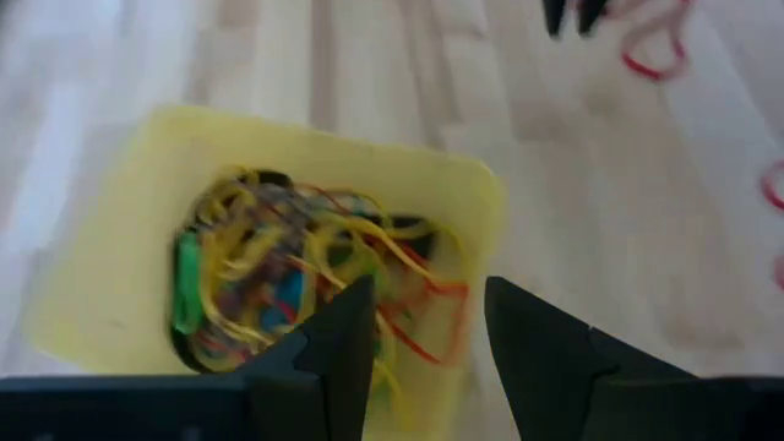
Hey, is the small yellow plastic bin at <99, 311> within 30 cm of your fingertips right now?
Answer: yes
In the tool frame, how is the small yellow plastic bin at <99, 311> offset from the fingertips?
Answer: 18.0 cm left; 6.9 cm down; 9.8 cm forward
